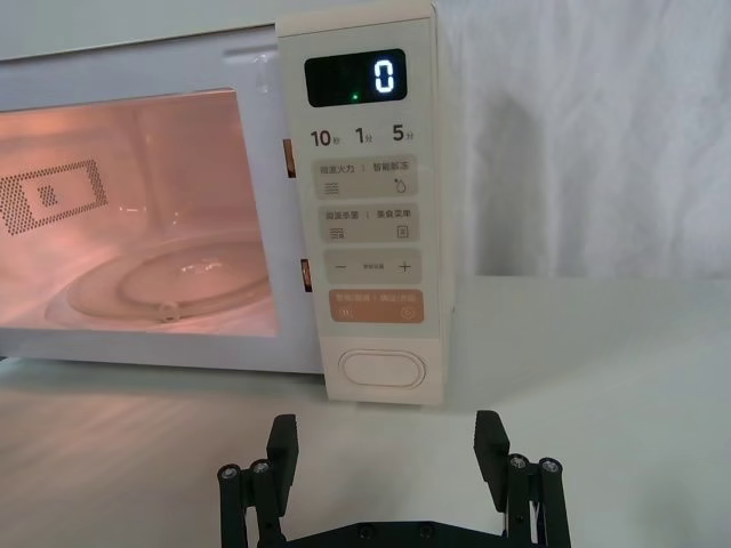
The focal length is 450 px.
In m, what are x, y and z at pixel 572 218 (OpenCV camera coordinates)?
(0.259, -0.073, 0.557)

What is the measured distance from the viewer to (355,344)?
0.29 m

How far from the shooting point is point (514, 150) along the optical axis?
1.781 ft

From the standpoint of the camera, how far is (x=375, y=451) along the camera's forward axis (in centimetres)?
28.6

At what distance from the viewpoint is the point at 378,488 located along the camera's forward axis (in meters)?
0.26

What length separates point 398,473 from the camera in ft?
0.88

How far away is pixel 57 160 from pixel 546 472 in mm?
542

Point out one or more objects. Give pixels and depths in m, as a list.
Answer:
- display (355, 77): 0.228 m

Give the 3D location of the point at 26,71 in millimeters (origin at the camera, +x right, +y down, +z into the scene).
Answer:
(-198, -121, 262)

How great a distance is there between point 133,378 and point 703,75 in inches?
25.16

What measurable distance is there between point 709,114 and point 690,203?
0.322 ft

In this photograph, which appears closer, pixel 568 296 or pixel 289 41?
pixel 289 41

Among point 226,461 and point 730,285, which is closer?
point 226,461

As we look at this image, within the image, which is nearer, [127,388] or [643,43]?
[127,388]

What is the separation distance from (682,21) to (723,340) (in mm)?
334

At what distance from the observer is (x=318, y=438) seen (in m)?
0.30

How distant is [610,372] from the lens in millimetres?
339

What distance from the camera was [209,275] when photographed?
0.44 meters
